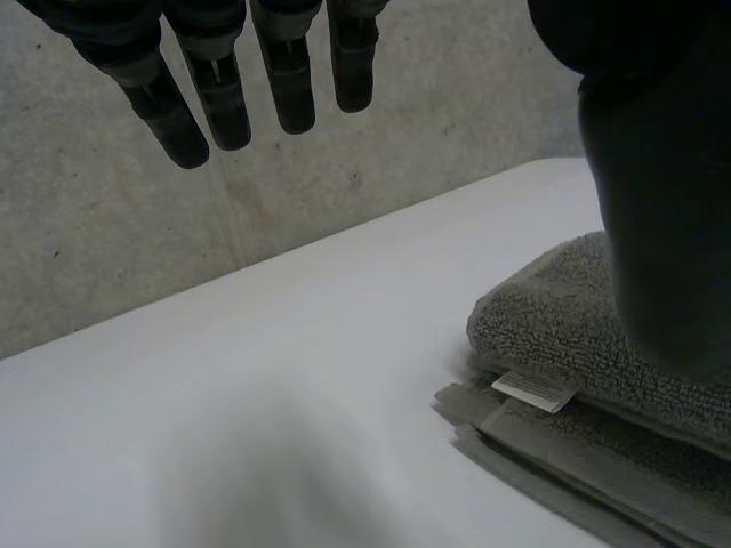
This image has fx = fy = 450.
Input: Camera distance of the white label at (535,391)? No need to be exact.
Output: The range from the camera to the white label at (535,391) is 25 centimeters.
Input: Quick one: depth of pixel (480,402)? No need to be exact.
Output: The camera is separated from pixel (480,402) by 27 centimeters.
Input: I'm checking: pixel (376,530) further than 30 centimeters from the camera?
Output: No.
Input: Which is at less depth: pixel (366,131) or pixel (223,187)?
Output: When pixel (366,131) and pixel (223,187) are compared by distance to the camera, the closer is pixel (223,187).
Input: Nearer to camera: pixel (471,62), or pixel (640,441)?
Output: In this photo, of pixel (471,62) and pixel (640,441), the one closer to the camera is pixel (640,441).
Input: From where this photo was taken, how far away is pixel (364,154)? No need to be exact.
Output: Along the camera's viewing axis, pixel (364,154) is 72 centimeters out.
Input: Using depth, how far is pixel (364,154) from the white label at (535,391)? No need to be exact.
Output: The Euclidean distance from pixel (364,154) to the white label at (535,391) measures 55 centimeters.
